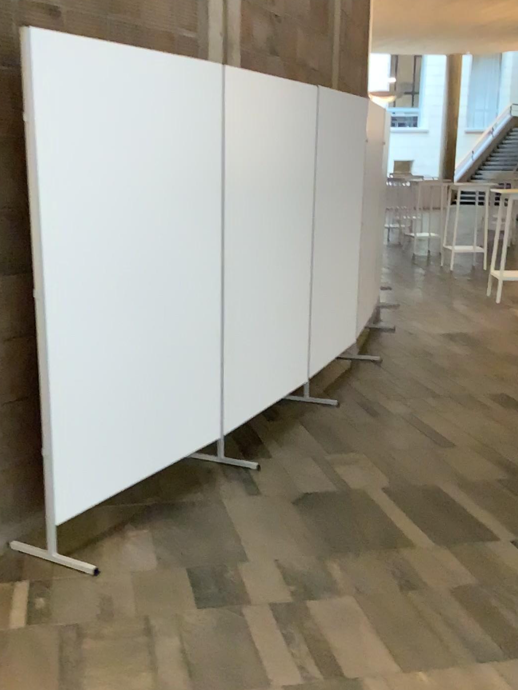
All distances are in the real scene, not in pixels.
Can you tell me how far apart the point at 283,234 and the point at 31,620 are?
2.64m

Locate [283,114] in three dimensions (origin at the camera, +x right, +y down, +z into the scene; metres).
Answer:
(0.13, -1.27, 4.43)

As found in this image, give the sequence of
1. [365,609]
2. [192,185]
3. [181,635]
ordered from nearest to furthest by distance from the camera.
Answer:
[181,635] < [365,609] < [192,185]

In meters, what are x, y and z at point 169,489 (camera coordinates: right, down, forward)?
(-0.42, 0.68, 3.76)

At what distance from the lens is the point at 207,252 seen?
3.78 metres

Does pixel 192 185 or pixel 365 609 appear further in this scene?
pixel 192 185

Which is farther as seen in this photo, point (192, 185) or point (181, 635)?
point (192, 185)

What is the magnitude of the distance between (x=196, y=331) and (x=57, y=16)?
1.47 metres

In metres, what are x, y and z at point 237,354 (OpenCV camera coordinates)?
(-0.11, 0.05, 4.17)

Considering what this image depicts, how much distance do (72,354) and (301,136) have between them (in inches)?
91.8

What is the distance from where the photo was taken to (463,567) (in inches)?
121

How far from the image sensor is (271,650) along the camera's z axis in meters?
2.51

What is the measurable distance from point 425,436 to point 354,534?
1319 millimetres

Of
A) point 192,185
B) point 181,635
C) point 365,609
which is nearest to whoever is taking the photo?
point 181,635

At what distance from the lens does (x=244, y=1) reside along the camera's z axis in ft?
14.4

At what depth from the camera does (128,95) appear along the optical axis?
314 centimetres

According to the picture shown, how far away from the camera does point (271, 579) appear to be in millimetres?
2944

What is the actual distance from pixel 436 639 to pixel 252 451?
1764 mm

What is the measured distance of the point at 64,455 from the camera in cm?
307

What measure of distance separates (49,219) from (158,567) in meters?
1.36

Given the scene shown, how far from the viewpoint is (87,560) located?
121 inches

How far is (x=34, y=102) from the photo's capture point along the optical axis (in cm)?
273
